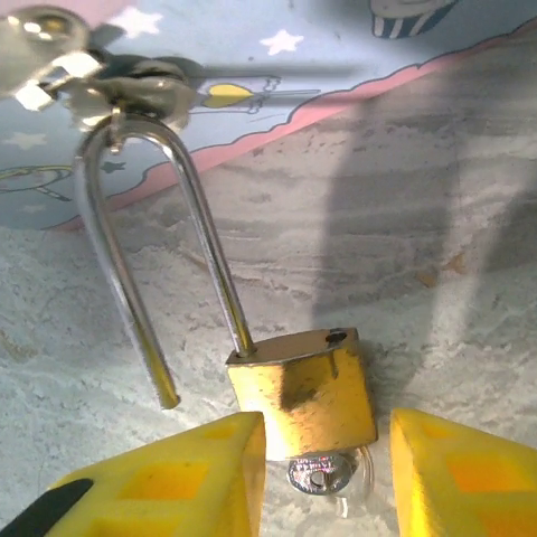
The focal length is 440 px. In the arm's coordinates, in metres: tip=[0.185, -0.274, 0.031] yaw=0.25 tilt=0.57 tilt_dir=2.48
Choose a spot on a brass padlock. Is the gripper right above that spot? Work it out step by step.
Brass padlock: at (303, 392)
Going straight down, the gripper lands at: (329, 429)
Error right in the image ≈ -0.005 m
Error up in the image ≈ 0.009 m
Image right, in the arm's axes = (cos(yaw), sin(yaw)) = (cos(0.25), sin(0.25)) = (0.969, 0.247)
Image up, in the arm's axes = (-sin(yaw), cos(yaw)) = (-0.247, 0.969)
Move = error right × image right + error up × image up = -0.005 × (0.969, 0.247) + 0.009 × (-0.247, 0.969) = (-0.007, 0.007) m
Goal = tip + move = (0.185, -0.274) + (-0.007, 0.007) = (0.178, -0.267) m
Distance to move = √((-0.007)² + 0.007²) = 0.010 m
Lined up (within 0.02 m)? 0.010 < 0.02, so yes
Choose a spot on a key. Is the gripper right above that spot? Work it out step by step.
Key: at (329, 476)
Going straight down, the gripper lands at: (329, 429)
Error right in the image ≈ -0.005 m
Error up in the image ≈ -0.017 m
Image right, in the arm's axes = (cos(yaw), sin(yaw)) = (cos(0.25), sin(0.25)) = (0.969, 0.247)
Image up, in the arm's axes = (-sin(yaw), cos(yaw)) = (-0.247, 0.969)
Move = error right × image right + error up × image up = -0.005 × (0.969, 0.247) + (-0.017) × (-0.247, 0.969) = (-0.001, -0.018) m
Goal = tip + move = (0.185, -0.274) + (-0.001, -0.018) = (0.184, -0.292) m
Distance to move = √((-0.001)² + (-0.018)²) = 0.018 m
Lined up (within 0.02 m)? 0.018 < 0.02, so yes
